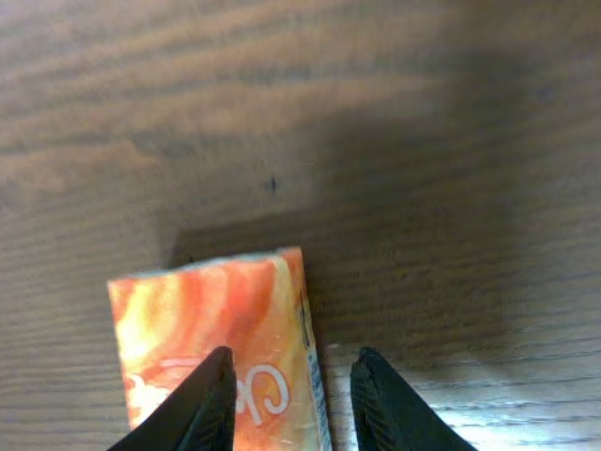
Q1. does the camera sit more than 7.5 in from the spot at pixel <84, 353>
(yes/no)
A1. no

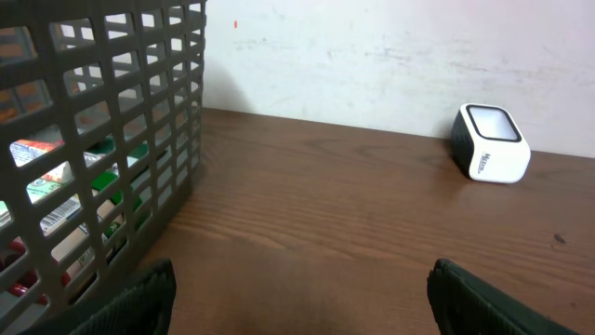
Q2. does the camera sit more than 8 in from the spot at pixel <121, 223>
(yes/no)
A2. yes

